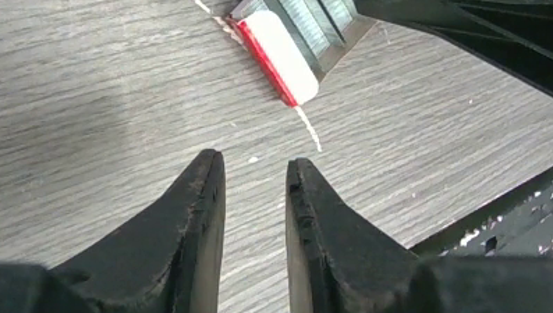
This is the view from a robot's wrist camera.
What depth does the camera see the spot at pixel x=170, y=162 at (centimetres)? about 18.9 centimetres
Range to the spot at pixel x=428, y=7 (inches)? about 6.8 inches
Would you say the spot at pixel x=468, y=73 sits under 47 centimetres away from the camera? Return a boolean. true
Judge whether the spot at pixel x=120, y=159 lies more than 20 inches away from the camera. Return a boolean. false
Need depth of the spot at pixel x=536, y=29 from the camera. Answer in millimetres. about 164 millimetres
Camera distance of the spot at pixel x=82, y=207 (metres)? about 0.174 metres
